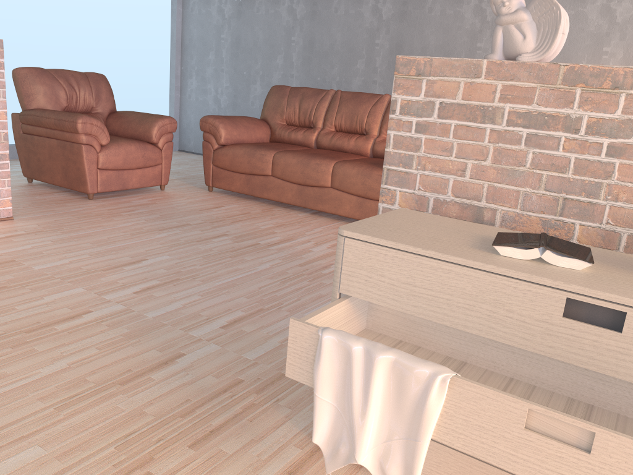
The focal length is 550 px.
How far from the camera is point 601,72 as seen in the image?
137cm

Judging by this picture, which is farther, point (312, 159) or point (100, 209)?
point (312, 159)

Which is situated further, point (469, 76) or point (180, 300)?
point (180, 300)

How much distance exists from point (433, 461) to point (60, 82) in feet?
14.0

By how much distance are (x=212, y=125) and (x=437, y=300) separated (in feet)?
12.3

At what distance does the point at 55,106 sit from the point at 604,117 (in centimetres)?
414

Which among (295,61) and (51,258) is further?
(295,61)

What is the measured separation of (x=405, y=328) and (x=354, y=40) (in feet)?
15.9

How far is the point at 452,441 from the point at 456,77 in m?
1.01

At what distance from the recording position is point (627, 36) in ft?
14.4

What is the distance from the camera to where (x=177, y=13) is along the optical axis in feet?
22.5

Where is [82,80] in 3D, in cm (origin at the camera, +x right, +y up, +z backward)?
(-196, 132, -460)

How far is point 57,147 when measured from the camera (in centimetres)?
409

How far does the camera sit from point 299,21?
6018mm

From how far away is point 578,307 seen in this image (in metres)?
1.09

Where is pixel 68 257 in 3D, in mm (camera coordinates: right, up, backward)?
(-1266, -103, -2804)

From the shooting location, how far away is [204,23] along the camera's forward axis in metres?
6.76

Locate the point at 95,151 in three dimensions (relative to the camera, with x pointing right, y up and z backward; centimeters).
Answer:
(-162, 63, -402)

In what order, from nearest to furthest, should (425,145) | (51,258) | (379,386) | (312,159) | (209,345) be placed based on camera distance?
(379,386) < (425,145) < (209,345) < (51,258) < (312,159)

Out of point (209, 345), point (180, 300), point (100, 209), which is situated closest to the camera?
point (209, 345)

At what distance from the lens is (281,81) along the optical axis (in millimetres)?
6277

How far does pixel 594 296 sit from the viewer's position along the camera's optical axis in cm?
105

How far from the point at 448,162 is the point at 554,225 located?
13.6 inches
